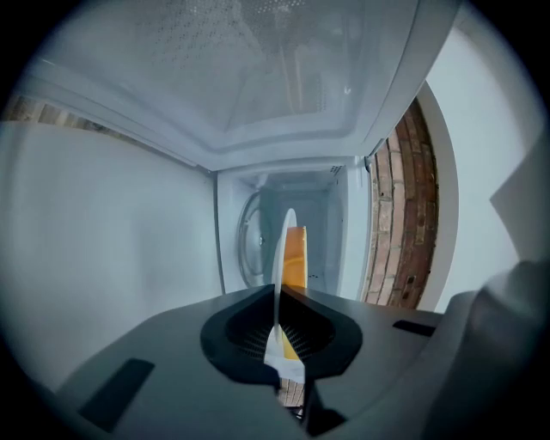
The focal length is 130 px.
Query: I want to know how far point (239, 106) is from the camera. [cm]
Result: approximately 7.5 centimeters
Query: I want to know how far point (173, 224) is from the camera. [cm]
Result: approximately 14.1 centimeters
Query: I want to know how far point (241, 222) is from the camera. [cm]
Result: approximately 23.5 centimeters
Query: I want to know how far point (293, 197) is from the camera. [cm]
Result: approximately 43.1 centimeters
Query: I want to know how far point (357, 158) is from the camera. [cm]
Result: approximately 15.0 centimeters
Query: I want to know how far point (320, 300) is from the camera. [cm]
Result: approximately 7.4 centimeters
